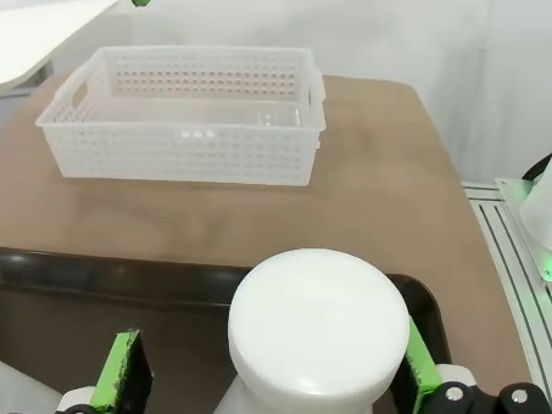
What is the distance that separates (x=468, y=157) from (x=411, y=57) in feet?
1.595

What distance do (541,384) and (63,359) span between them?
1.730 feet

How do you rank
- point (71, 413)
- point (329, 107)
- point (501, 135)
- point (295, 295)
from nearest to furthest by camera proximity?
point (71, 413), point (295, 295), point (329, 107), point (501, 135)

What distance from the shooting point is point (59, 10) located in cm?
98.8

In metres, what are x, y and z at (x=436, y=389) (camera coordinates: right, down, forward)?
(0.041, 0.045, 0.099)

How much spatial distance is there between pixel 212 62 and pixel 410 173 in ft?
0.940

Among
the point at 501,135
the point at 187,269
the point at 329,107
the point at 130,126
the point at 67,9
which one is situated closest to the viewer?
the point at 187,269

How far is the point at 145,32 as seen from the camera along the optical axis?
1.320m

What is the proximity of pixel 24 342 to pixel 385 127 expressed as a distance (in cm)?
47.2

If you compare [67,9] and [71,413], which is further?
[67,9]

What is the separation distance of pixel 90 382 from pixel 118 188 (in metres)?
0.218

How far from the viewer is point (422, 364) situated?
10.9 cm

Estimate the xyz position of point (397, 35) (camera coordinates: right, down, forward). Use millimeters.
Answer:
(415, -572, 1374)

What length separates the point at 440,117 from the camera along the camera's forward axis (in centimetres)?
154.8

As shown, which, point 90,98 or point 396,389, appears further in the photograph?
point 90,98

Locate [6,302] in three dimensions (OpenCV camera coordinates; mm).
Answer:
(-220, 79, 310)

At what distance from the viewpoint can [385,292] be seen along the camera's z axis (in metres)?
0.115

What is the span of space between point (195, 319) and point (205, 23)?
1223mm

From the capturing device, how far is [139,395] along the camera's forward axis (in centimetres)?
11.9

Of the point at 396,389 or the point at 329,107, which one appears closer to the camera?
the point at 396,389

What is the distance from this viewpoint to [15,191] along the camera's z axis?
42.0 cm

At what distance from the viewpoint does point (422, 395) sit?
3.95 inches

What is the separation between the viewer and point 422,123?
568 millimetres
